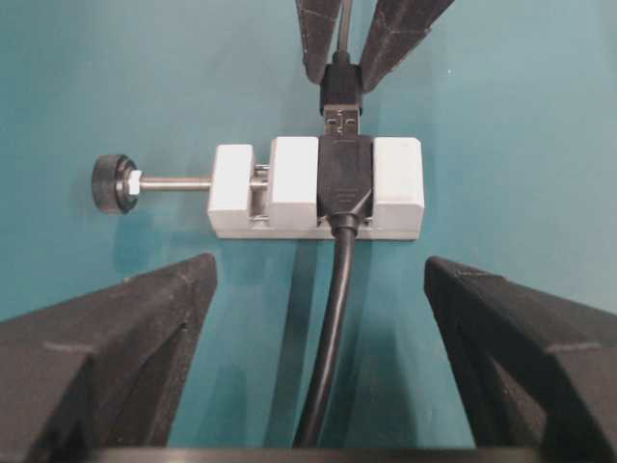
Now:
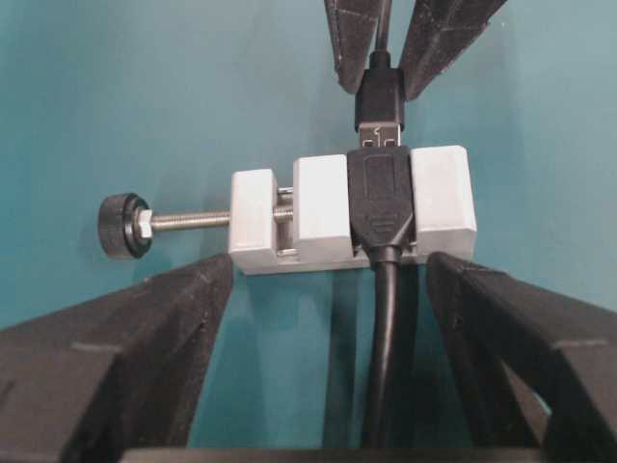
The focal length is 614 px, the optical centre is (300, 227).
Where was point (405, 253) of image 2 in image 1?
moved
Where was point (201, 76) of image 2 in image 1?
[162, 92]
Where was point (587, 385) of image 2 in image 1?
on the gripper
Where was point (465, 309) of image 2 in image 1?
on the gripper
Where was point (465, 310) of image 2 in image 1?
on the gripper
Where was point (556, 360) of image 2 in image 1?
on the gripper
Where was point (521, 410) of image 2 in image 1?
on the gripper
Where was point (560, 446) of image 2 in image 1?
on the gripper
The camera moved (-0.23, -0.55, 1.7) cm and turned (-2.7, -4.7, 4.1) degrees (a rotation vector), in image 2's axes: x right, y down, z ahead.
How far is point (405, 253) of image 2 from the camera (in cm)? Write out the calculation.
Match in image 1: it moved, so can't triangulate
Depth ~ 16.1 cm
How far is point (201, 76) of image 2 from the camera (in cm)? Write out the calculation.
Match in image 1: (162, 92)
Lens distortion: small
With the camera's turn undone = (162, 92) rotated by (2.7, 4.7, -4.1) degrees = (203, 72)
Disparity in y = 72 - 76 = -4 px, too small to triangulate
Depth ~ 21.0 cm
